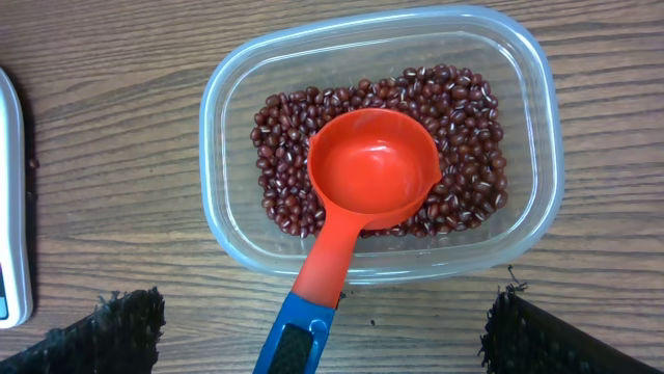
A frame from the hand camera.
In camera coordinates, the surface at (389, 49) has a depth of 167 mm.
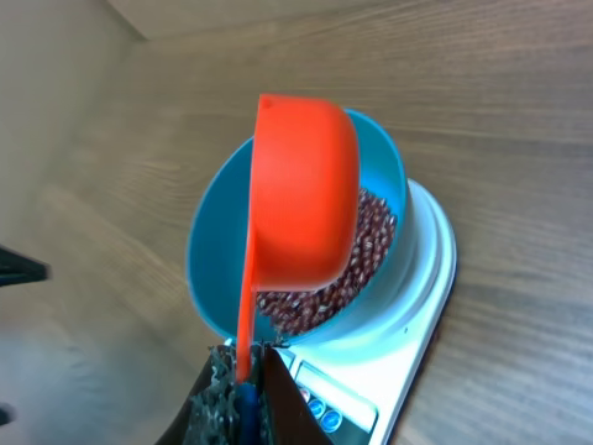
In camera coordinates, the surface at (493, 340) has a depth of 262 mm.
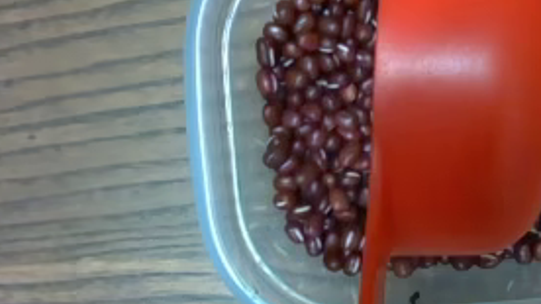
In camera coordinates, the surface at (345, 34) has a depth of 186 mm.
